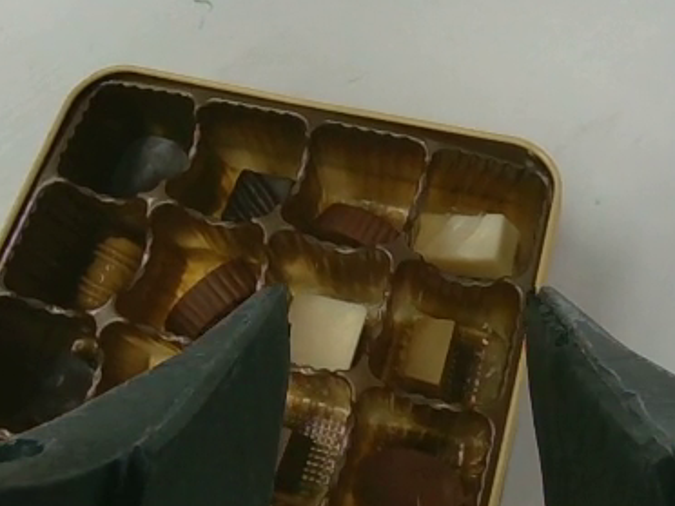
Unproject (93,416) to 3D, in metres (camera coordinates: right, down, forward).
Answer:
(-0.027, 0.018, 0.090)

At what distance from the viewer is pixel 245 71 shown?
1.159ft

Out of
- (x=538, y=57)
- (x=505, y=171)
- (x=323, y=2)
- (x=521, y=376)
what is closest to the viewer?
(x=521, y=376)

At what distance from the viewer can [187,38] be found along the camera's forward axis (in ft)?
1.194

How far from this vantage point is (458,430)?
0.251 meters

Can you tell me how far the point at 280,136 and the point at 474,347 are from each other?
0.333 ft

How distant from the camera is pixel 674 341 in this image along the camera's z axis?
0.281m

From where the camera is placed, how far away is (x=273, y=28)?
0.359 m

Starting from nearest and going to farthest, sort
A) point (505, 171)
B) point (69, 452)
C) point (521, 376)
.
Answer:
1. point (69, 452)
2. point (521, 376)
3. point (505, 171)

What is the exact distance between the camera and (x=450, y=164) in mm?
266

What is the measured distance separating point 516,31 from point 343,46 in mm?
77

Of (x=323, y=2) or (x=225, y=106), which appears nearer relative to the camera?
(x=225, y=106)

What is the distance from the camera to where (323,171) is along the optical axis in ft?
0.934

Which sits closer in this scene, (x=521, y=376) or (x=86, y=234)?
(x=521, y=376)

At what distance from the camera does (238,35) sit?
0.361 m

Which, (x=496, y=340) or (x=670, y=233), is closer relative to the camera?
(x=496, y=340)

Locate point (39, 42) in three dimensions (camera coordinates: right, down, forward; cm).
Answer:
(-13.8, -9.9, 37.6)

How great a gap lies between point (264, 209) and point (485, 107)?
0.351 feet

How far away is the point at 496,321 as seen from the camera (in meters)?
0.261

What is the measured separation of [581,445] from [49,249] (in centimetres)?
22.9

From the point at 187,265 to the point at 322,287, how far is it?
4.8 cm

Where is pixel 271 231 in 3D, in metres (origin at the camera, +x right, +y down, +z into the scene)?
(-0.021, -0.007, 0.261)

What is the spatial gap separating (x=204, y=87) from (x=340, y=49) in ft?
0.286
